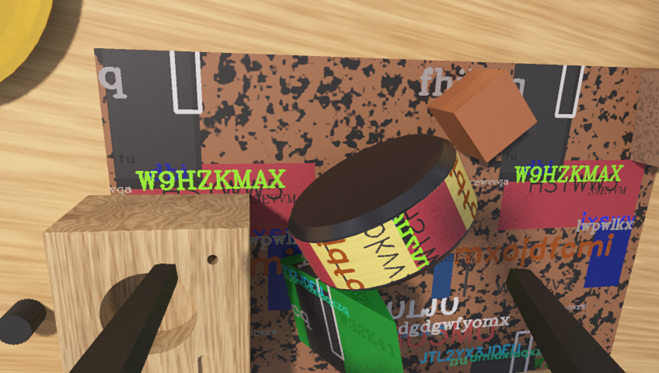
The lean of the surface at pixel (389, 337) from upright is 27 degrees.
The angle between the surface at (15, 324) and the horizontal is 0 degrees.
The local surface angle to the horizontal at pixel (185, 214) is 90 degrees.
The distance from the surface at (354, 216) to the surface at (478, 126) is 9 centimetres.
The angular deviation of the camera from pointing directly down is 19 degrees.
